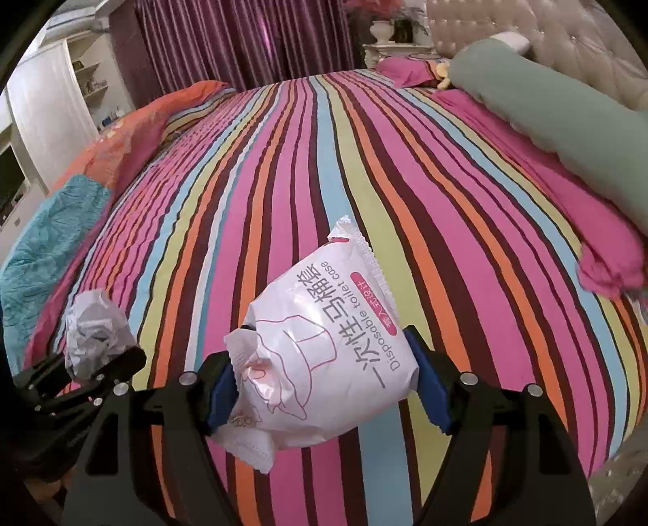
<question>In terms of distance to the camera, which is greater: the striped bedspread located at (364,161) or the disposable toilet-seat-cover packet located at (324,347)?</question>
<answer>the striped bedspread</answer>
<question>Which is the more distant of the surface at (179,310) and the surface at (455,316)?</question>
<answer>the surface at (179,310)</answer>
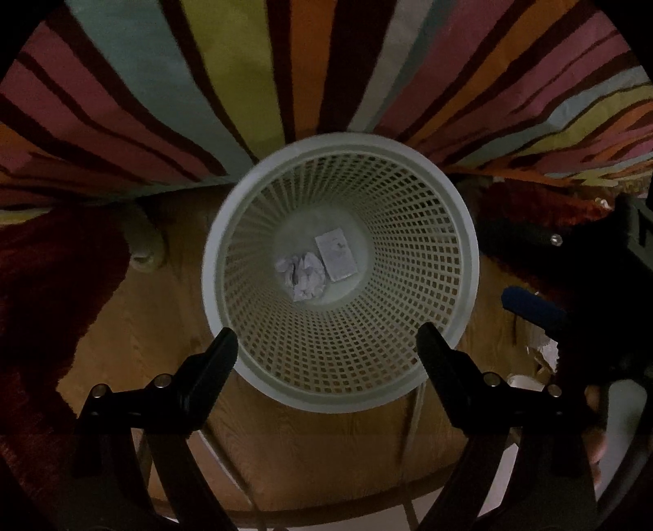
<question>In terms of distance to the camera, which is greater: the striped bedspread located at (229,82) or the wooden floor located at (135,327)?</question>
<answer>the wooden floor</answer>
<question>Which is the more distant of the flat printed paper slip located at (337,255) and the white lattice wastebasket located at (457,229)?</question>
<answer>the flat printed paper slip</answer>
